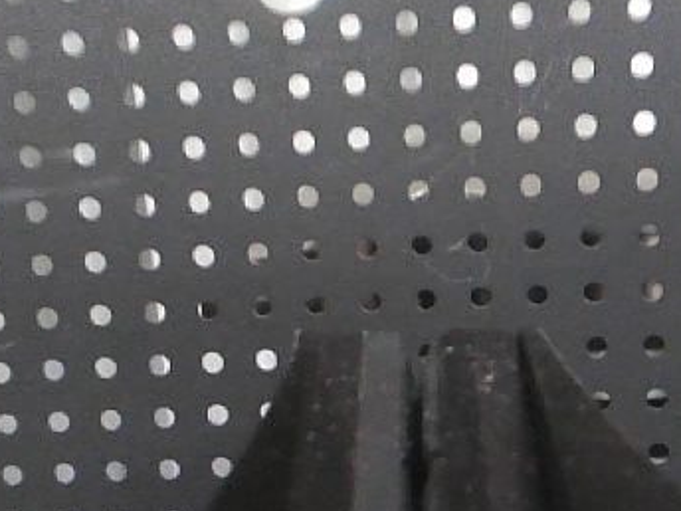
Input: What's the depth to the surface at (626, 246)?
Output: 27.6 cm.
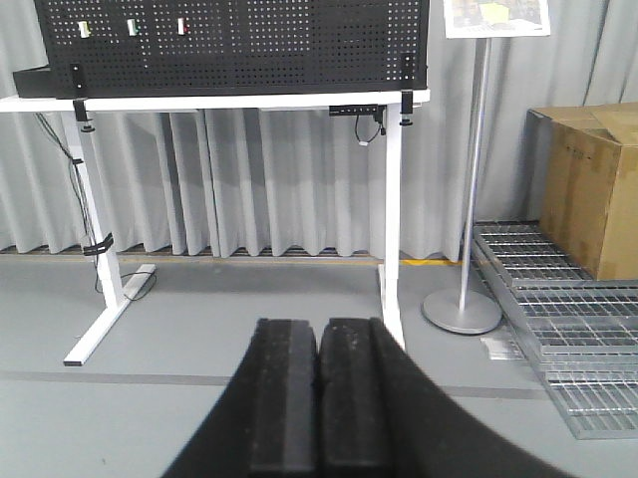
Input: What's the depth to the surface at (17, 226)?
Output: 233.8 cm.
